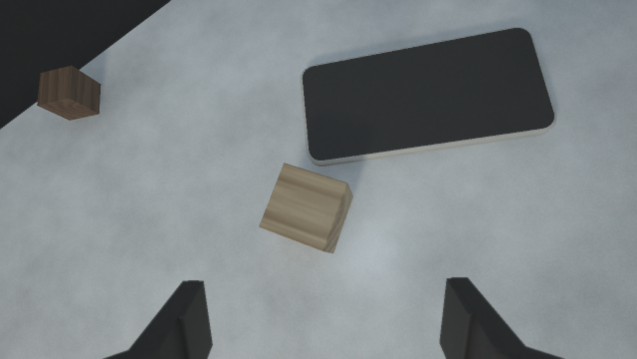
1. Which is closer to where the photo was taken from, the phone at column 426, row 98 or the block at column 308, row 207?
The block.
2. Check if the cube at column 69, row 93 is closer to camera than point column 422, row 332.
Nope.
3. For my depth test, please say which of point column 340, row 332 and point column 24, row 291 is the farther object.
Point column 24, row 291.
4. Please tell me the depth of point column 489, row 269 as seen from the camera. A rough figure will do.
~19 centimetres.
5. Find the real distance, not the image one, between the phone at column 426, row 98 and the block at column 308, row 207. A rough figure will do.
~10 centimetres.
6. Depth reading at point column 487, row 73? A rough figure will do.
~21 centimetres.
